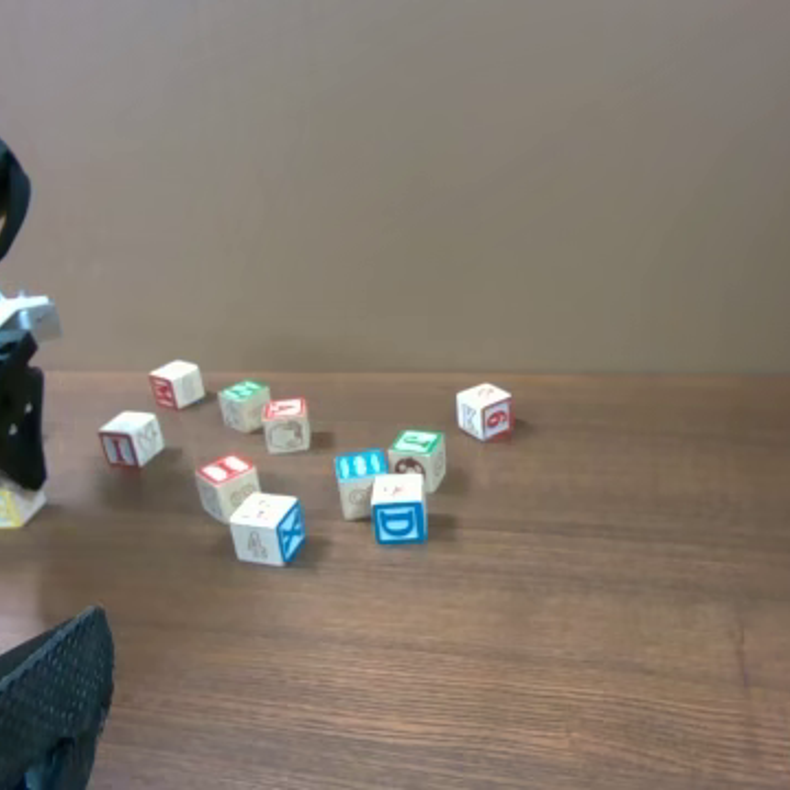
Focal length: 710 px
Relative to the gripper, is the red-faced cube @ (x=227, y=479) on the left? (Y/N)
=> Y
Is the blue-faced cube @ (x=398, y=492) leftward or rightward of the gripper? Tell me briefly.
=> Left, no doubt.
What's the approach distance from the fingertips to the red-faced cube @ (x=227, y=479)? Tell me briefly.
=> Something like 30.3 centimeters.
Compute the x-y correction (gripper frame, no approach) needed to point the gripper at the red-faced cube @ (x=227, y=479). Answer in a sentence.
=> Aligning the claw with the red-faced cube @ (x=227, y=479) in gripper coordinates takes 14.3 centimeters to the left and 15.9 centimeters down.
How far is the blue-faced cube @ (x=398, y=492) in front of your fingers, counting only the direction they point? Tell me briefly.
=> About 27.8 centimeters, forward only.
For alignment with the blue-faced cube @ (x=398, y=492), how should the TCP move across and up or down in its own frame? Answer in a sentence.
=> Move the gripper 3.6 centimeters to the left and 15.2 centimeters down.
